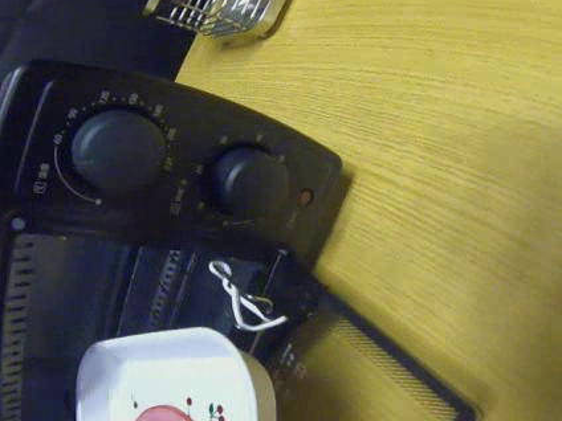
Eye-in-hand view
deeper object, the spot at (402,62) vs the spot at (178,224) = spot at (402,62)
distance camera to the spot at (105,366) (inches) = 8.1
the spot at (207,17) vs the spot at (506,408) closest = spot at (506,408)
point-to-point distance the spot at (207,17)–the spot at (105,366) (inches) = 14.0
distance from camera to the spot at (476,419) (inches) = 6.9
distance camera to the spot at (423,376) (inches) = 8.0
